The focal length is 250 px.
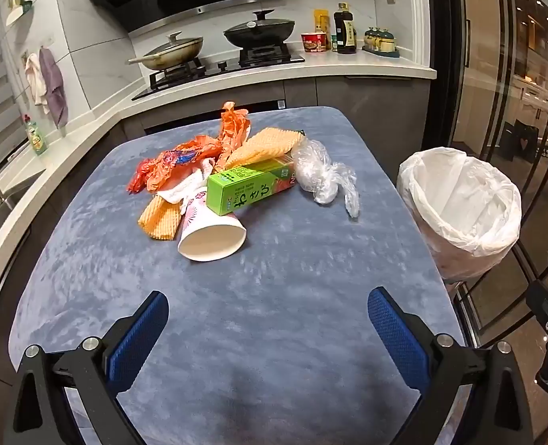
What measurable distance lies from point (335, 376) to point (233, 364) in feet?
0.31

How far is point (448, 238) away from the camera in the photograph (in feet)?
0.93

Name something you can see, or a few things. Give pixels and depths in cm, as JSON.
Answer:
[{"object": "green box", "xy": [251, 190], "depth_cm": 29.3}, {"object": "blue-covered counter", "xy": [265, 358], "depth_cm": 20.5}, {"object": "tipped paper cup", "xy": [211, 239], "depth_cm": 27.9}]

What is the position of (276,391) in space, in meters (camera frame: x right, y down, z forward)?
(0.004, 0.150, 0.182)

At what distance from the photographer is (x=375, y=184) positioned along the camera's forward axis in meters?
0.36

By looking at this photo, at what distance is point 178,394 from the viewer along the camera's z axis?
18.0 centimetres

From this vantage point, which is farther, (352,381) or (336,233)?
(336,233)

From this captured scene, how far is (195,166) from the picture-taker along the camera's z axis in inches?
13.49

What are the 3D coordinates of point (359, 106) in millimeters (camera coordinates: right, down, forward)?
(339, -451, 843)

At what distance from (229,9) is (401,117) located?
40.96 inches

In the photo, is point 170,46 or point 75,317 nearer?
point 75,317

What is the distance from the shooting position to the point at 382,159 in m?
1.02

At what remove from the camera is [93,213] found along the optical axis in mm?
395

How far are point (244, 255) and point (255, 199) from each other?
0.234 feet

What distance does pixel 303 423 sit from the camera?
0.16 m

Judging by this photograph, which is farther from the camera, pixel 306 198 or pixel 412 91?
pixel 412 91

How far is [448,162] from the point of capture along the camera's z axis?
0.41 m

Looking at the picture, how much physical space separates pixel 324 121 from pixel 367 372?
505 mm
